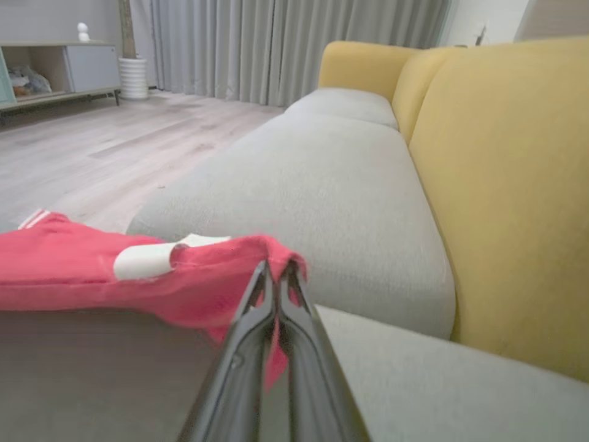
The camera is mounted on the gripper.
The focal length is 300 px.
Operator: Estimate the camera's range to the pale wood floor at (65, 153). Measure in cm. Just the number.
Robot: 157.6
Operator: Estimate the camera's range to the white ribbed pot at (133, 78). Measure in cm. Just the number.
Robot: 280.5
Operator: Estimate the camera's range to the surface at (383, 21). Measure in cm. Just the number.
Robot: 295.2
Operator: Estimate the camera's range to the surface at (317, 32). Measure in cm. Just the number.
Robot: 307.9
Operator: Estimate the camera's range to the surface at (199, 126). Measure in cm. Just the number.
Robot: 235.6
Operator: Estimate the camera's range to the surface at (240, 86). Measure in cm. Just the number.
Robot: 341.9
